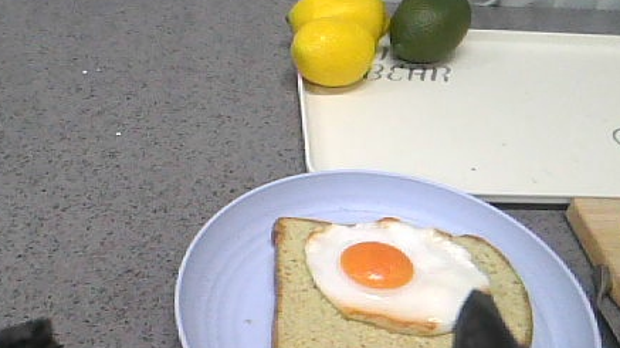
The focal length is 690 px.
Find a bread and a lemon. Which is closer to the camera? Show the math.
Bread: at (318, 344), depth ≈ 35.5 cm
Lemon: at (358, 3), depth ≈ 60.5 cm
Comparison: 35.5 < 60.5
Answer: bread
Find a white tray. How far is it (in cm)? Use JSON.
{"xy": [532, 117], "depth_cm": 58.7}
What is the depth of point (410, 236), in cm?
41.0
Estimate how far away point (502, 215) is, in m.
0.431
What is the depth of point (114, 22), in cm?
68.8
